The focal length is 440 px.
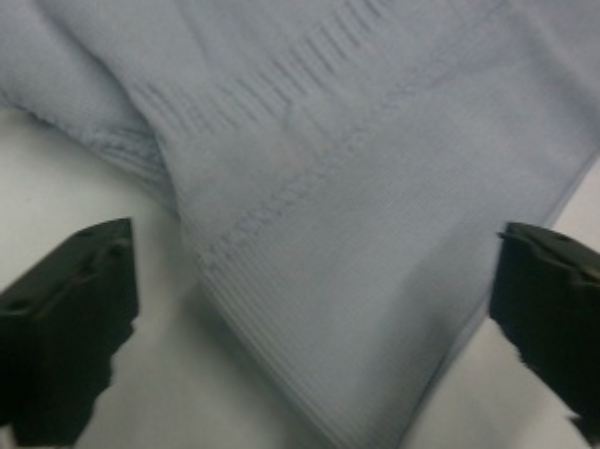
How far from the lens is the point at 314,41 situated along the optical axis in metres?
0.124

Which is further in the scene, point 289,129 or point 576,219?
point 576,219

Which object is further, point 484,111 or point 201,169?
point 484,111

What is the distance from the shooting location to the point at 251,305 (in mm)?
100

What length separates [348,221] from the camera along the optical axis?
11.8 centimetres

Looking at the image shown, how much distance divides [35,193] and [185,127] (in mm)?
57

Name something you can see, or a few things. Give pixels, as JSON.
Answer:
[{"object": "garment", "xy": [332, 189]}]

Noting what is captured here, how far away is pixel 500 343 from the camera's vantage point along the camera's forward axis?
0.390ft

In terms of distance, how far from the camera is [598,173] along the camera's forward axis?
0.146m

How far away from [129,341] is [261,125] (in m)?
0.065

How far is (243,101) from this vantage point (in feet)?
0.369

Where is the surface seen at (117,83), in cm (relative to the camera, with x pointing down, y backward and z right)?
(-3.6, -10.7, -4.6)

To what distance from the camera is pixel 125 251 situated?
0.274 feet

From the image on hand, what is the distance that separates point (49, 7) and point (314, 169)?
3.08 inches

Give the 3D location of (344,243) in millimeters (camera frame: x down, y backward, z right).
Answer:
(5, -116, 11)

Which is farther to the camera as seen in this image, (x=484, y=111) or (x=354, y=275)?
(x=484, y=111)

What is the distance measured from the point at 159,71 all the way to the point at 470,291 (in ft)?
0.333

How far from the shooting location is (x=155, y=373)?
0.350ft
